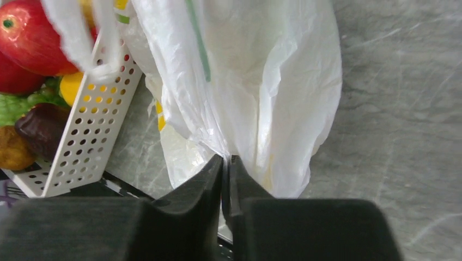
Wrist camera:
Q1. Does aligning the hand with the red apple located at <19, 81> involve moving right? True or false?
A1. False.

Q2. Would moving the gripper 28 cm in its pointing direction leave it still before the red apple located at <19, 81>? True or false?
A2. False.

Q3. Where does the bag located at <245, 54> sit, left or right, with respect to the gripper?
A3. Right.

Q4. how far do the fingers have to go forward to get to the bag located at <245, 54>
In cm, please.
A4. 6.2 cm.

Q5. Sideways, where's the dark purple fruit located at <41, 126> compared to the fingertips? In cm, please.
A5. Left: 22.4 cm.

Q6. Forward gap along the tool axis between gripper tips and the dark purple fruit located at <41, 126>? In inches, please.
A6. 3.8 in.

